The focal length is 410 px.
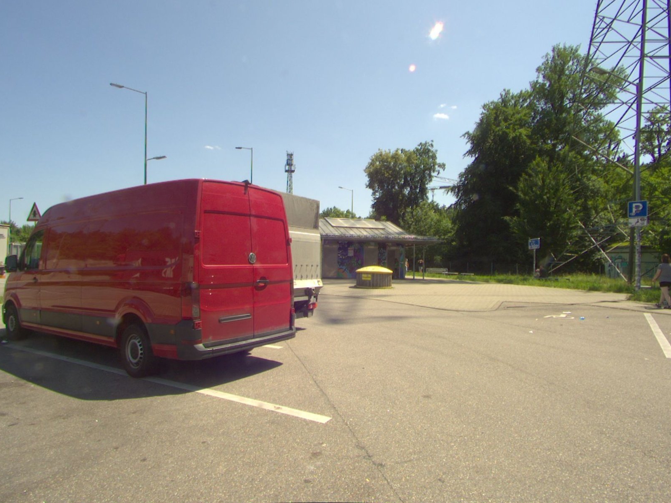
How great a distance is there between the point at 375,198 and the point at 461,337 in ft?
187

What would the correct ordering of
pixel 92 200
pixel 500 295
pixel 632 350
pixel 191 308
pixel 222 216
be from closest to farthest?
pixel 191 308 < pixel 222 216 < pixel 92 200 < pixel 632 350 < pixel 500 295

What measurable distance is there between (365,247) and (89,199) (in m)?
24.3

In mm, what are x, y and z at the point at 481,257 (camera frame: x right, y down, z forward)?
(19063, 754, 54472)

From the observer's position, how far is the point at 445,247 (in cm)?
5676

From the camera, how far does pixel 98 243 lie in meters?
6.05

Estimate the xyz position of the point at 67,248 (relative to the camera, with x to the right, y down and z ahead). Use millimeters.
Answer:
(-4403, -52, 6618)

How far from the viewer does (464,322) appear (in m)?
10.6

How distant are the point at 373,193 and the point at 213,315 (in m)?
64.9

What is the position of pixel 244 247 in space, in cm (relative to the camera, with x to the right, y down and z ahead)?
(-121, -5, 540)

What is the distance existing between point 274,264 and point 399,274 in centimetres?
2537

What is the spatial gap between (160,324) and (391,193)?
62290mm

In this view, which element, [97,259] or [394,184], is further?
[394,184]

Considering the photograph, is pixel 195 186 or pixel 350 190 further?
pixel 350 190

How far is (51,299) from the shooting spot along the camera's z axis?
675cm

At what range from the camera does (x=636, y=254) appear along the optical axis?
3607cm

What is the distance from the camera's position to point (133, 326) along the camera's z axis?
5326 millimetres

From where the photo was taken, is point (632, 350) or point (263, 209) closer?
point (263, 209)

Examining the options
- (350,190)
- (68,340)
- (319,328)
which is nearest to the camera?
(68,340)

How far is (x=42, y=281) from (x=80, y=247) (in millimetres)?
1456

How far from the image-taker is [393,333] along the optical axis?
883 cm

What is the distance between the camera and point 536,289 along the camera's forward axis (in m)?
22.5

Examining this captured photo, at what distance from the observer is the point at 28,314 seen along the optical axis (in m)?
7.35
